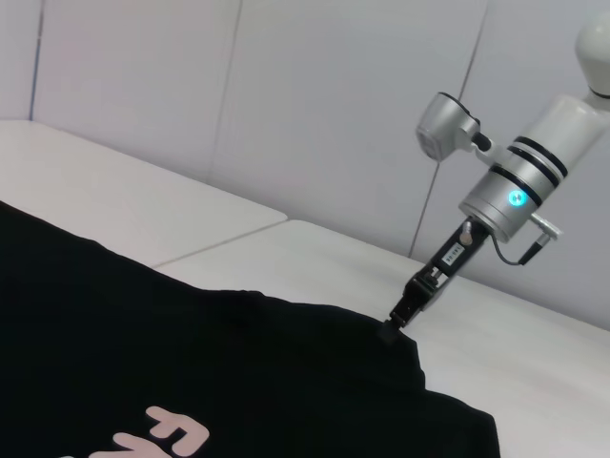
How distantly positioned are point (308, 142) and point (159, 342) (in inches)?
19.43

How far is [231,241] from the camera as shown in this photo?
28.53 inches

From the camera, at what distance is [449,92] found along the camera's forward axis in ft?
2.630

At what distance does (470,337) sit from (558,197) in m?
0.273

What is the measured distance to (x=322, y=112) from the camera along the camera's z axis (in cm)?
86.5

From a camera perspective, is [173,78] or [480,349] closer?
[480,349]

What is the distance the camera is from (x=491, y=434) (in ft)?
1.461

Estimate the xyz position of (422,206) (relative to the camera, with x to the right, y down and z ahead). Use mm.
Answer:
(181, -37, 846)

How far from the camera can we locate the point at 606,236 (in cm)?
77.5

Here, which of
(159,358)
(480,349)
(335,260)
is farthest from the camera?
(335,260)

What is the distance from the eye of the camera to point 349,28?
82.7cm

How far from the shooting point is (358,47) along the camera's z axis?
82.8cm

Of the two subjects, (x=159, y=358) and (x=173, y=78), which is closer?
(x=159, y=358)

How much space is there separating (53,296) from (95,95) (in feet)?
1.930

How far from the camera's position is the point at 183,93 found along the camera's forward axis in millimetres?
932

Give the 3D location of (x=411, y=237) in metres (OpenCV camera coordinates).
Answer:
(0.167, 0.008, 0.860)

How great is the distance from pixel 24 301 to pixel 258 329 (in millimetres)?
191

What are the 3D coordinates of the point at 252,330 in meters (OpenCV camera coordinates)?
(-0.041, 0.086, 0.508)

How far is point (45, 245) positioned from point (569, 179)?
0.644 metres

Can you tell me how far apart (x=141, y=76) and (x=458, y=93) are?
0.501 meters

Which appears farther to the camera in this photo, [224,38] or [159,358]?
[224,38]

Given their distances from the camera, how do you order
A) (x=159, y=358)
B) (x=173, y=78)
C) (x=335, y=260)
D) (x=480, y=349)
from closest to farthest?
(x=159, y=358) < (x=480, y=349) < (x=335, y=260) < (x=173, y=78)

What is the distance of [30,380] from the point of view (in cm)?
38.0
